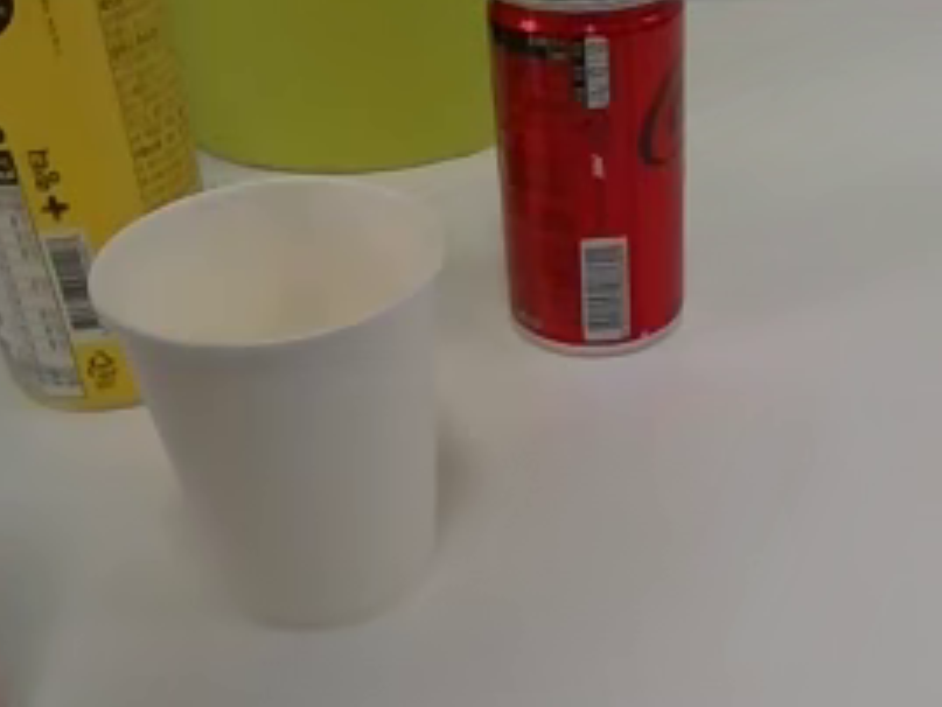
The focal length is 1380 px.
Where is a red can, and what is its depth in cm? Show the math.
Location: (593, 148)
Edge pixels: (499, 148), (684, 148)
Size in the image = 684 - 499 = 185 px
Real size: about 5.0 cm
Distance from the camera = focal length * real size / size in the image = 1380 * 5.0 / 185 = 37.3 cm
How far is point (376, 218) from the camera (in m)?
0.303
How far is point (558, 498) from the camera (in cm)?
34.5
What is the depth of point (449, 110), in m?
0.503
